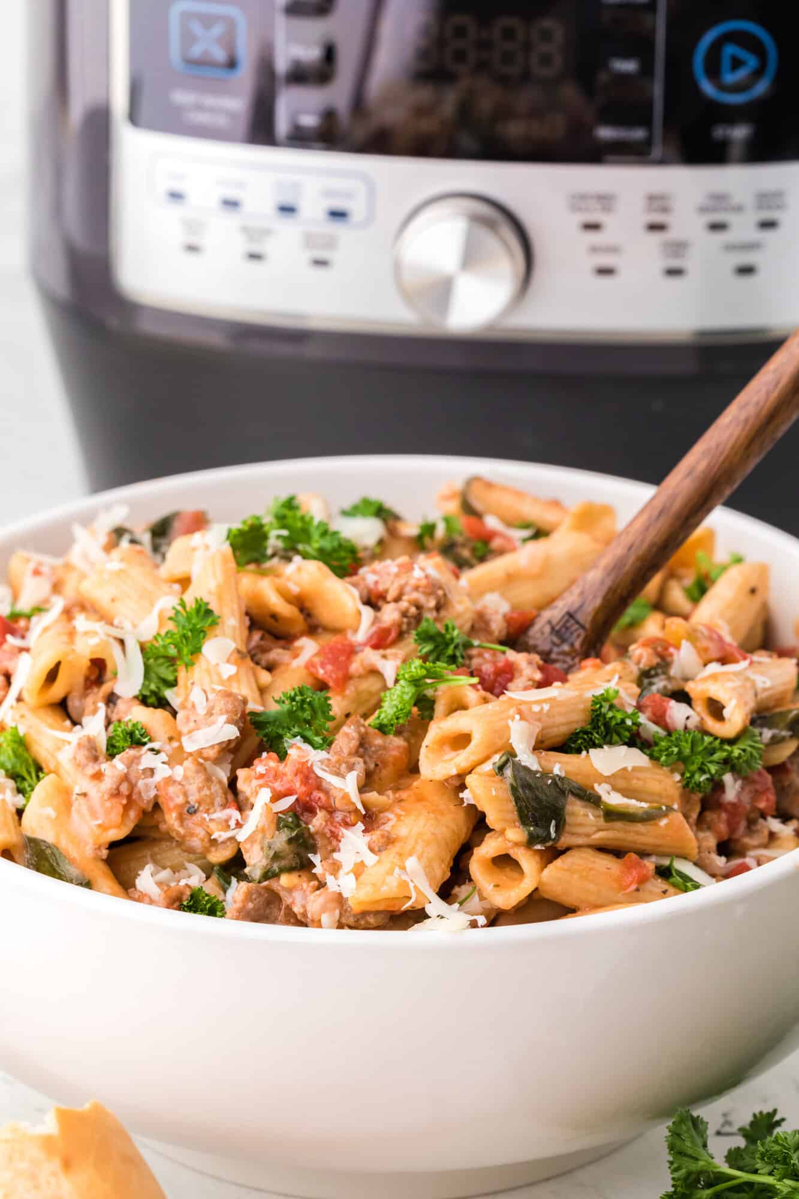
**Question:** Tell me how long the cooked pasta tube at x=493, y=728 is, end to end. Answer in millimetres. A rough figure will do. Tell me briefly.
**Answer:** 51 mm.

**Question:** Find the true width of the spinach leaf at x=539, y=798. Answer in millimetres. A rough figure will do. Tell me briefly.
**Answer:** It measures about 14 mm.

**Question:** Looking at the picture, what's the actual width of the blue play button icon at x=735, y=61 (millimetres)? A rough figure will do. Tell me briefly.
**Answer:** Approximately 25 mm.

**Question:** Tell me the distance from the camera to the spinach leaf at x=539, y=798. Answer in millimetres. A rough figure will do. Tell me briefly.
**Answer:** I'd say 528 mm.

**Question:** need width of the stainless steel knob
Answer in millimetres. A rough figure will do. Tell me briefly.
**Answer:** Approximately 39 mm.

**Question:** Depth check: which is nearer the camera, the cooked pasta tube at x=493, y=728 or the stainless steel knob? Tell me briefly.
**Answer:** The cooked pasta tube is closer to the camera.

